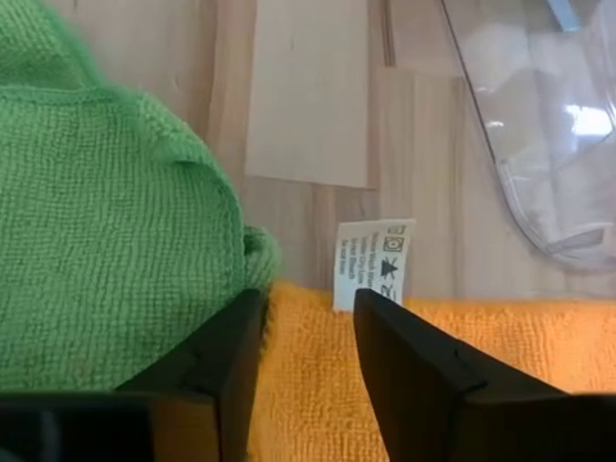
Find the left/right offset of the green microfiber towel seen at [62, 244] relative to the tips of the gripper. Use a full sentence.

The TCP must translate sideways to align with the green microfiber towel seen at [62, 244], by 65 mm to the left.

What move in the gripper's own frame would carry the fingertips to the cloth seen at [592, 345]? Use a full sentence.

The gripper-frame move from the fingertips to the cloth seen at [592, 345] is 93 mm to the right, 25 mm down and 16 mm forward.

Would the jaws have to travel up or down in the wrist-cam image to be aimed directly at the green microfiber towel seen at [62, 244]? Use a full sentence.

Per the wrist feed, pointing the jaws at the green microfiber towel seen at [62, 244] needs a move up.

